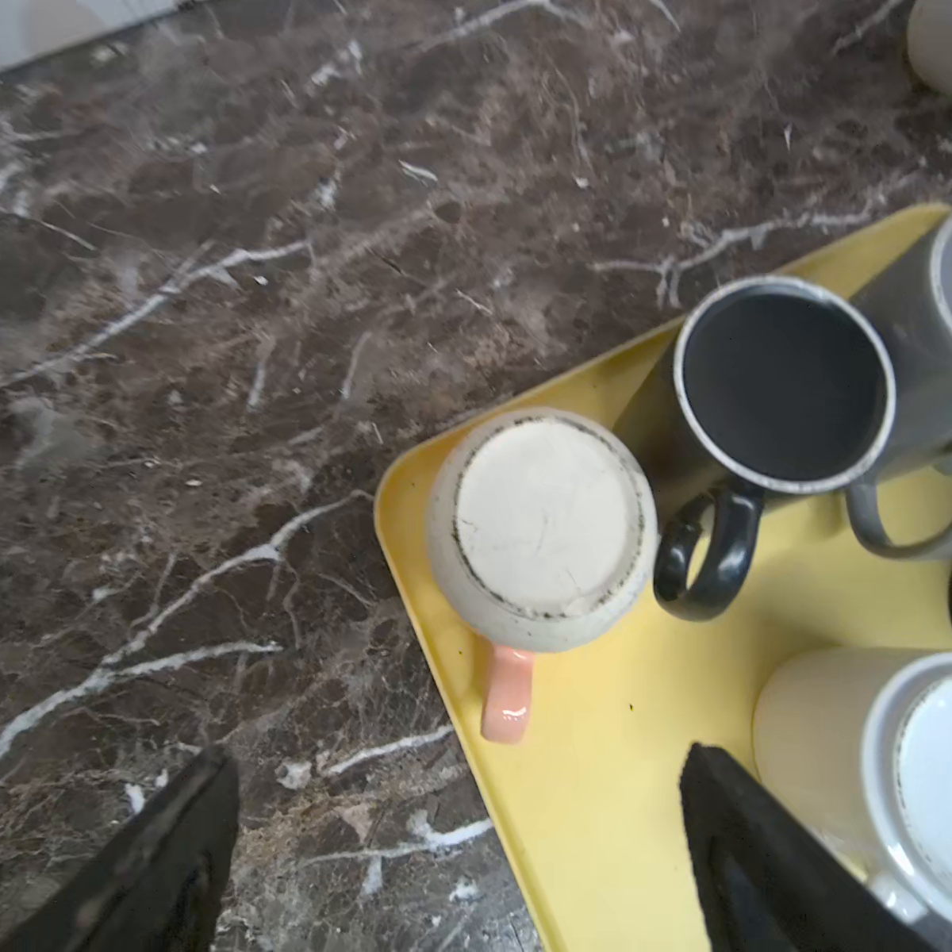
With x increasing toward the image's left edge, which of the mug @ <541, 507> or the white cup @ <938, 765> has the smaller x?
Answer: the white cup
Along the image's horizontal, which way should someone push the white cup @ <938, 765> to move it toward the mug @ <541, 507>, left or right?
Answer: left
